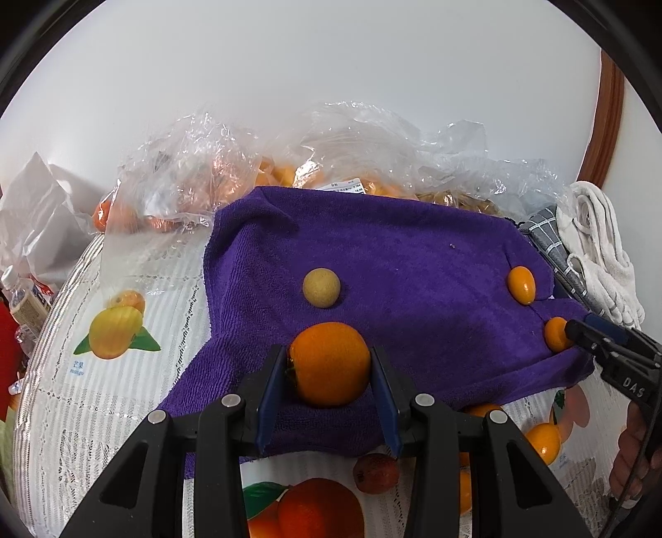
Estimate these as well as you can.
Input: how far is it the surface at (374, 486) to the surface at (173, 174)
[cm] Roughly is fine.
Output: 30 cm.
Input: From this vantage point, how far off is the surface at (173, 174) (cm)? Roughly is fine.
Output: 21 cm.
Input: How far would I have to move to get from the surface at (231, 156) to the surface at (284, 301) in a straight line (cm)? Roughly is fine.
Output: 18 cm.
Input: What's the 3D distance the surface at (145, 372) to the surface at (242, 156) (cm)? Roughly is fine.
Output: 23 cm.
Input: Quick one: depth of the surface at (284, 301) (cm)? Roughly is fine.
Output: 17 cm.
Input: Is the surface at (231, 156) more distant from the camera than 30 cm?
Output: No.
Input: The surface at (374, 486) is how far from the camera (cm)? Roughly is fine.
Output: 9 cm.
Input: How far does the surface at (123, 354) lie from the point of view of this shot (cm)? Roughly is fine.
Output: 13 cm.
